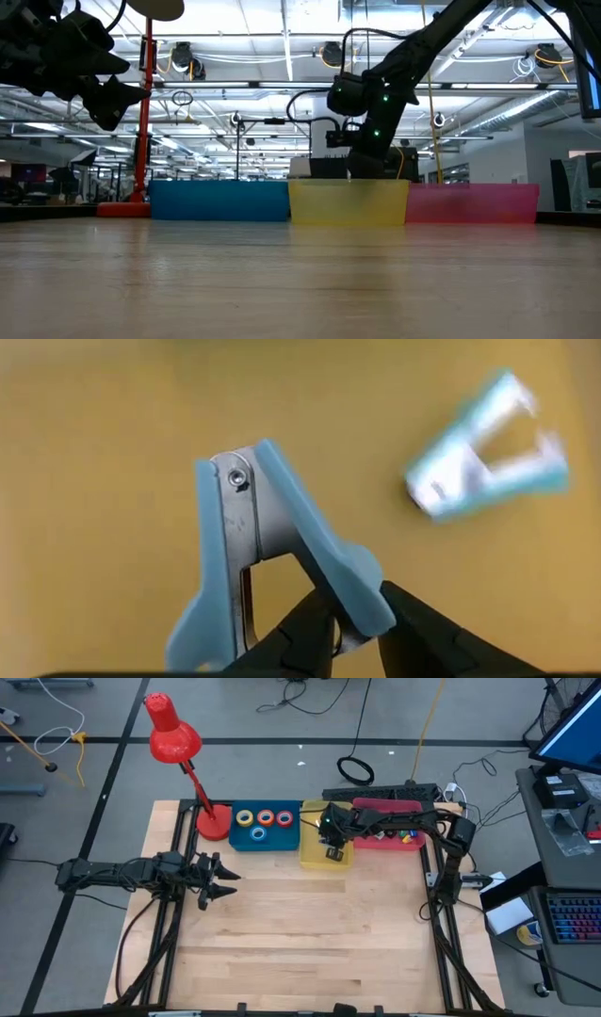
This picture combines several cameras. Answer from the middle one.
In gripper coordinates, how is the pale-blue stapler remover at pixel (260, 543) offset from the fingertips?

24mm left, 23mm up, 15mm back

